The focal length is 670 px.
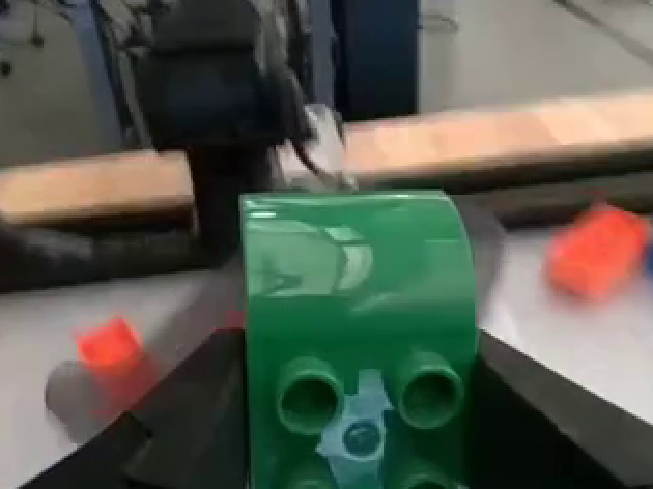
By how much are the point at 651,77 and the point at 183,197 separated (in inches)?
96.80

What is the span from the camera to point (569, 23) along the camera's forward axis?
9.890 feet

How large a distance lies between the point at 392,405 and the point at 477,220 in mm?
261

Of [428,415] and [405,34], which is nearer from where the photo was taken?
[428,415]

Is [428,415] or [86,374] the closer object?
[428,415]

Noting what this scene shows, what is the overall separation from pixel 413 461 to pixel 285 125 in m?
0.316

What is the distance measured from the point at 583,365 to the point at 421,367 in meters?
0.306

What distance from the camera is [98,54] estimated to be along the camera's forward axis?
69.09 inches

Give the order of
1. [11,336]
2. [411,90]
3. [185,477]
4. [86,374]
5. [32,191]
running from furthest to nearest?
[411,90]
[32,191]
[11,336]
[86,374]
[185,477]

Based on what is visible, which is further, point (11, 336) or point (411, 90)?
point (411, 90)

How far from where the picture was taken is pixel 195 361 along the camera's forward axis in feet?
0.298

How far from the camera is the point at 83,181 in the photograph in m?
0.557

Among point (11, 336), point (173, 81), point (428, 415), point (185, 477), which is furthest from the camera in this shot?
point (11, 336)

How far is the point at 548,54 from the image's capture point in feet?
9.018

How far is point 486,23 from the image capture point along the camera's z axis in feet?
10.117

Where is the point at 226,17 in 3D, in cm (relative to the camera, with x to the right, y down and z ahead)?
(-5.6, -12.7, 37.4)

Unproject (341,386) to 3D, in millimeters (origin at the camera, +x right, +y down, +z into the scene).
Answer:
(2, 18, 87)

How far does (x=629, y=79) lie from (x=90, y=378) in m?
2.601

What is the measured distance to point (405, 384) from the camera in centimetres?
8.7

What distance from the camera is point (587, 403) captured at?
3.11 inches

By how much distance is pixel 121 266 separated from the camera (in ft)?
1.423

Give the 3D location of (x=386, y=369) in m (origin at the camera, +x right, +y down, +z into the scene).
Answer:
(0.008, 0.017, 0.090)

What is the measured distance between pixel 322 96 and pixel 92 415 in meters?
1.692
